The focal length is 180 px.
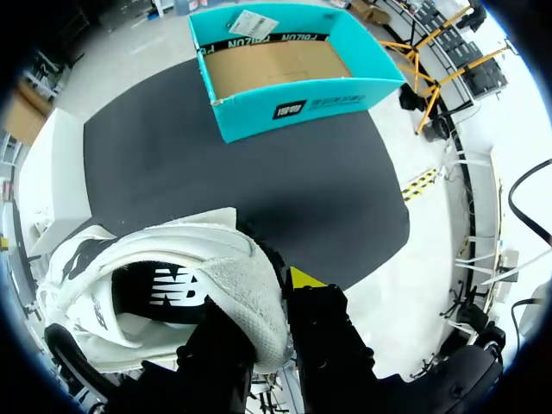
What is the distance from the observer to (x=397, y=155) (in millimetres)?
1325

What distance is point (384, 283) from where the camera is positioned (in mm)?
1289

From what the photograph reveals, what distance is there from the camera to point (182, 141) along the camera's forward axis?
0.336 metres

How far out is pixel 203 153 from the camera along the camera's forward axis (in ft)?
1.126

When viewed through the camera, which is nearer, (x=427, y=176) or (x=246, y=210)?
(x=246, y=210)

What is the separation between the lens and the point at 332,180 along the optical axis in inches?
15.23

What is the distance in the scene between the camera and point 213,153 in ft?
1.137

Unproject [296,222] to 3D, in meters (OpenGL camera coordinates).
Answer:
(0.040, -0.041, -0.370)

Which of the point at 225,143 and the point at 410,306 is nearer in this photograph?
the point at 225,143

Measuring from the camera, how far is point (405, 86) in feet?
4.520

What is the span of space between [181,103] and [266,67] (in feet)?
0.733

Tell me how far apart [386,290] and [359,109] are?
5.180 feet

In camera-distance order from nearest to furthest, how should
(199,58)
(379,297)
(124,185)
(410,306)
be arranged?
(199,58) < (124,185) < (379,297) < (410,306)

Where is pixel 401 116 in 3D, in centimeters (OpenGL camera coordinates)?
(125.3, 86.2, -136.5)

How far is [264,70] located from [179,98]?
21.4 centimetres

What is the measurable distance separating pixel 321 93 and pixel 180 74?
361mm

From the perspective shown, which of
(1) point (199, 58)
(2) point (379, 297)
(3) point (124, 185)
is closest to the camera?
(1) point (199, 58)

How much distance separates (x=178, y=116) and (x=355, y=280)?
571mm

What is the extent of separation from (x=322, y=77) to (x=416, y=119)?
72.86 inches

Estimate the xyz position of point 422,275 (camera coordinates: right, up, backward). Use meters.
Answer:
(1.580, -0.789, -1.392)

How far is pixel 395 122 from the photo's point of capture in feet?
4.400

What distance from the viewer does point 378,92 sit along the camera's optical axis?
11.90 inches

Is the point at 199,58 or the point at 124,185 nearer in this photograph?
the point at 199,58
